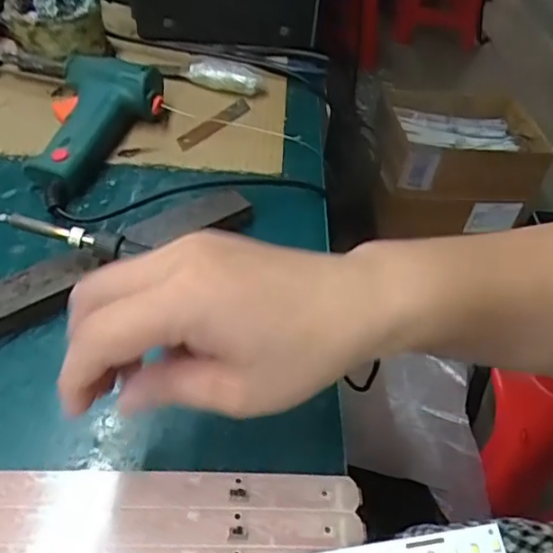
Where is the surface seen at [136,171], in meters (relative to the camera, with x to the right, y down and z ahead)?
(-0.114, -0.086, 0.467)

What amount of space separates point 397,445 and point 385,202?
784 mm

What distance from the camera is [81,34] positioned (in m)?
0.530

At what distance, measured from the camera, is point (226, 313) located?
20.9cm

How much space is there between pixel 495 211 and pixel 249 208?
1.112 meters

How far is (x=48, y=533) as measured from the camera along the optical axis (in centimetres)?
25.9

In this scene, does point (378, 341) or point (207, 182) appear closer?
point (378, 341)

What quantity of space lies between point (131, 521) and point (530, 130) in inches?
58.39

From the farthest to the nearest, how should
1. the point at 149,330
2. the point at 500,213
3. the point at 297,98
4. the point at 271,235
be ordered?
the point at 500,213 → the point at 297,98 → the point at 271,235 → the point at 149,330

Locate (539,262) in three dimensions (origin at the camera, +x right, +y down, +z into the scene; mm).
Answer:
(135, -7, 294)

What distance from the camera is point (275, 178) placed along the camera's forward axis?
45.5 cm

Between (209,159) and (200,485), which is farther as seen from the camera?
(209,159)

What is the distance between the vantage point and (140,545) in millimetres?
257

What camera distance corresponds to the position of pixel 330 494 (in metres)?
0.283

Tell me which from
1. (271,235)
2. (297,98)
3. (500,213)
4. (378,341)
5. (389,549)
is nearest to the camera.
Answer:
(378,341)

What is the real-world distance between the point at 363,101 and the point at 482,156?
2.778 ft

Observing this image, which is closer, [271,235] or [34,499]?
[34,499]

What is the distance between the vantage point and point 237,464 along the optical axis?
0.290 metres

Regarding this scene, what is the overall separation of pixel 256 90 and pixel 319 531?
40.4 cm

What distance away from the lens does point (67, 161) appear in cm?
42.8

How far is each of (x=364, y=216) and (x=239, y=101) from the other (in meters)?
0.861

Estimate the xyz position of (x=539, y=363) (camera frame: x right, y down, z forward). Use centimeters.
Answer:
(14.4, 4.8, 31.5)

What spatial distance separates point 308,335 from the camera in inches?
8.55
